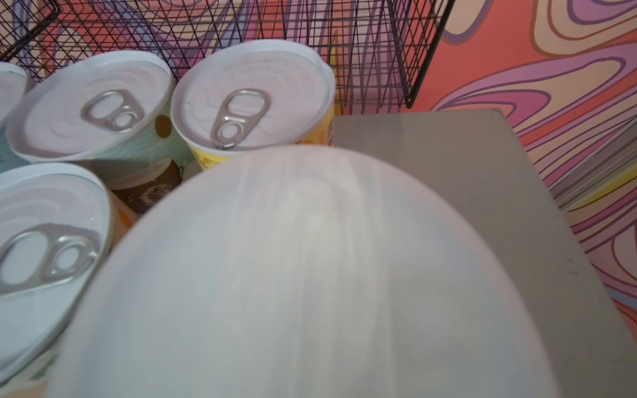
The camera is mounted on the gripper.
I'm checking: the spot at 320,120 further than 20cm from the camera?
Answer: No.
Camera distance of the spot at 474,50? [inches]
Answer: 13.4
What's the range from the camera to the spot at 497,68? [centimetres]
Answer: 35.9
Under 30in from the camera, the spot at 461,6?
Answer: Yes.
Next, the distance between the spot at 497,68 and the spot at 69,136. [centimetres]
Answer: 45.6
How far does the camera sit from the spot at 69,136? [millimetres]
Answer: 103
